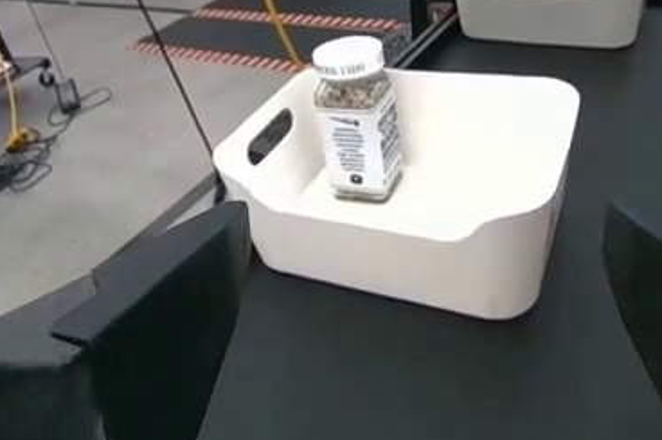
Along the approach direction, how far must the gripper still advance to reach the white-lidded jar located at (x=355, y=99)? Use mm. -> 264mm from the fingertips.
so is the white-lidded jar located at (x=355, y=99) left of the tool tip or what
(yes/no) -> yes
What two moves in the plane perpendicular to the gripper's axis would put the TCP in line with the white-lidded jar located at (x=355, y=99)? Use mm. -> Go 23mm left and 52mm down.
